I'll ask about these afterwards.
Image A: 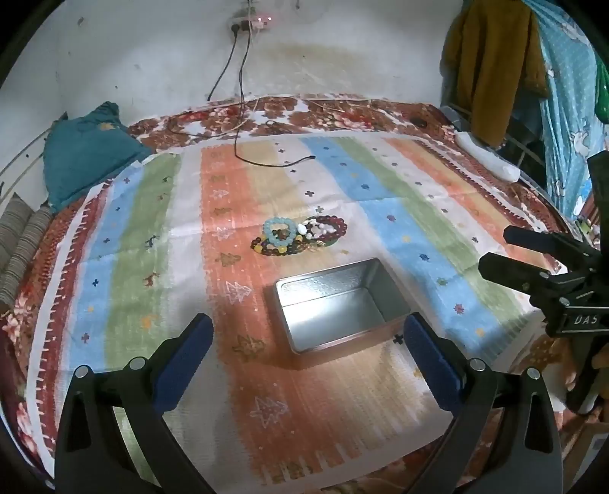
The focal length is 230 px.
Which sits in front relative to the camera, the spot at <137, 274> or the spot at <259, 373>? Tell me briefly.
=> The spot at <259, 373> is the nearer one.
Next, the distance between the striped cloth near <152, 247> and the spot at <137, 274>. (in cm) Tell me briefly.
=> The distance is about 6.0 centimetres.
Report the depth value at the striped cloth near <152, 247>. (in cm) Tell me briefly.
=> About 35.3 centimetres.
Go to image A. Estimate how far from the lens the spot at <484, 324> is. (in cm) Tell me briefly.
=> I'd estimate 29.7 centimetres.
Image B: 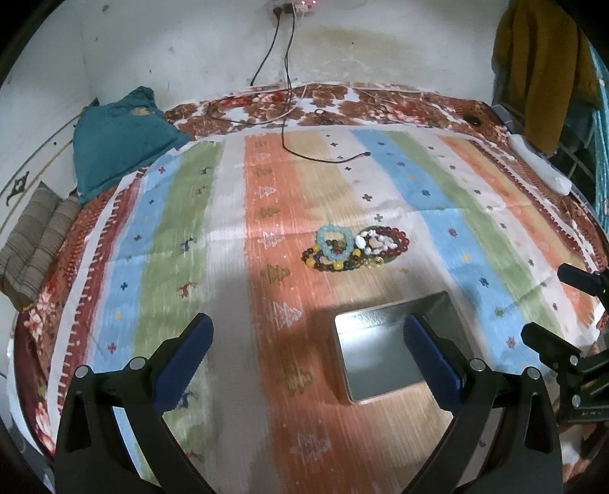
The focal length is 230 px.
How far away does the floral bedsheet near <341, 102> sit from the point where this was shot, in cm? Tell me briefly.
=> Looks like 76.1 centimetres.
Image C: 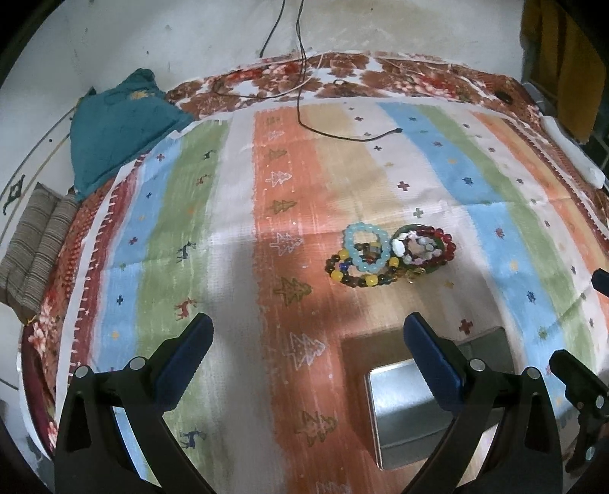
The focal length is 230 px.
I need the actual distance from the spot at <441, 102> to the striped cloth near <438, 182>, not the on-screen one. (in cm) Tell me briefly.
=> I'd say 45.5 centimetres.
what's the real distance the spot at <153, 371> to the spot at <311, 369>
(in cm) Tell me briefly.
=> approx 17.5 centimetres
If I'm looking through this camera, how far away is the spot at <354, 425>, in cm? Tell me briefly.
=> 17.6 centimetres from the camera.
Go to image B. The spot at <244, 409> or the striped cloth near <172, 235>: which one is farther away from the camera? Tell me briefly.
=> The striped cloth near <172, 235>.
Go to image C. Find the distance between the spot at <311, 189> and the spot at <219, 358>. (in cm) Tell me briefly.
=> Around 26.6 centimetres.
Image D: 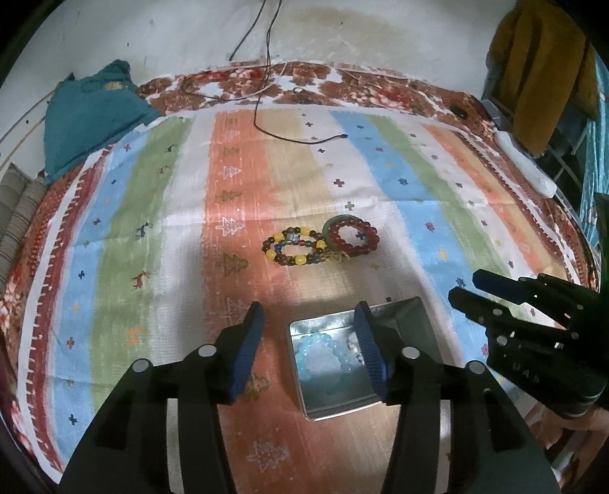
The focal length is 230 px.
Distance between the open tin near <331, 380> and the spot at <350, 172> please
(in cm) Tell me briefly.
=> My estimate is 35.8 centimetres.
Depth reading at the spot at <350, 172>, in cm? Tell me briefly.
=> Maybe 42.7 centimetres.
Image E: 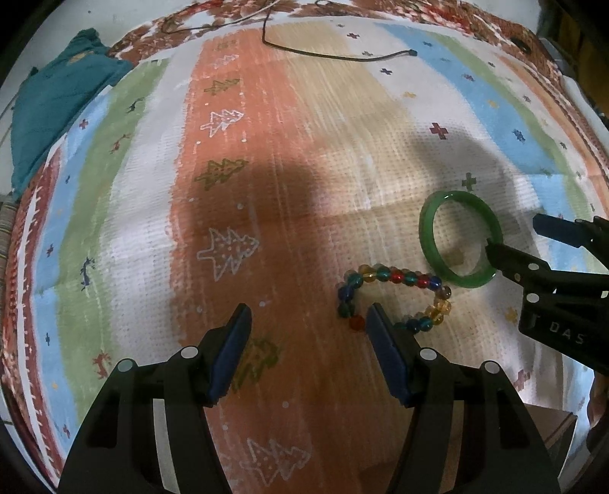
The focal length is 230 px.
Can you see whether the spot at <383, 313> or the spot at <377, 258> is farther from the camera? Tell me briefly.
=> The spot at <377, 258>, by depth.
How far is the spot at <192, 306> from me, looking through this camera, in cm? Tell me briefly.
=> Somewhere near 13.1 centimetres.
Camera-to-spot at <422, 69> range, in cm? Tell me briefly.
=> It's 20.8 centimetres away.
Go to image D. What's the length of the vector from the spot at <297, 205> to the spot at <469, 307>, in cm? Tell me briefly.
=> 28.8 centimetres
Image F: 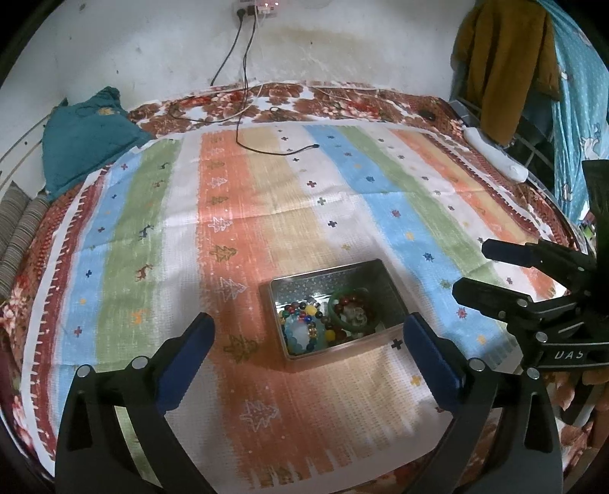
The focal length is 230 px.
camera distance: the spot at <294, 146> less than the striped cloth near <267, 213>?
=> No
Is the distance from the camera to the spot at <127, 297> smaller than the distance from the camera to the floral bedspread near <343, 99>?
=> Yes
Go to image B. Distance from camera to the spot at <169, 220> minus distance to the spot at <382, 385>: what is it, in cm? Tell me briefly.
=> by 16.7 centimetres
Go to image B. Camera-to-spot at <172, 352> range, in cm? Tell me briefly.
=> That's 7.3 centimetres.
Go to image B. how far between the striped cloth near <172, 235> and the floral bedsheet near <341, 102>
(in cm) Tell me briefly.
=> They're about 76.6 centimetres apart.
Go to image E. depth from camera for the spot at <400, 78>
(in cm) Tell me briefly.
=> About 19.8 centimetres.
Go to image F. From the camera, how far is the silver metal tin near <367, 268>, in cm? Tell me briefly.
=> It's 28.6 centimetres away.
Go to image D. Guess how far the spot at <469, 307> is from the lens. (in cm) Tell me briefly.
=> Somewhere near 13.4 centimetres.
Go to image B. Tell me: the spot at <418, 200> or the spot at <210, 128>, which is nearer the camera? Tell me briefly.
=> The spot at <418, 200>, I think.
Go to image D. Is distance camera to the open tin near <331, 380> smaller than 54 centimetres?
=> Yes
